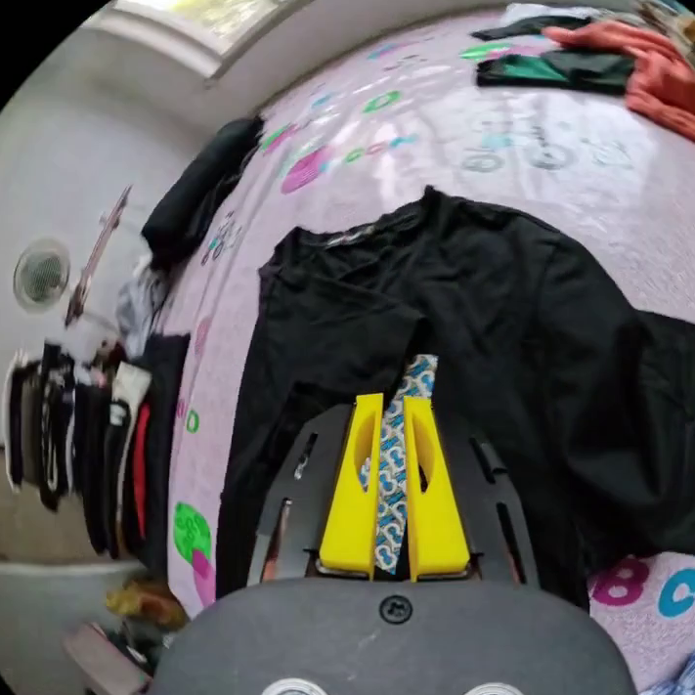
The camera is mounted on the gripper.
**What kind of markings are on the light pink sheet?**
It has colorful printed letters and round shapes in colors such as green, pink and blue.

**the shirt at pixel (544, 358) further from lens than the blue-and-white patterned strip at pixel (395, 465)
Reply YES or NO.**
NO

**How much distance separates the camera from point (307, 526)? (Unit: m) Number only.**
0.059

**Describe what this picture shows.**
A gripper with yellow fingers is over a black garment laid on a light pink printed sheet, with a patterned strip between the fingers and more clothes around the room.

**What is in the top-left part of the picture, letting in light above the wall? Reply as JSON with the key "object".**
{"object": "window"}

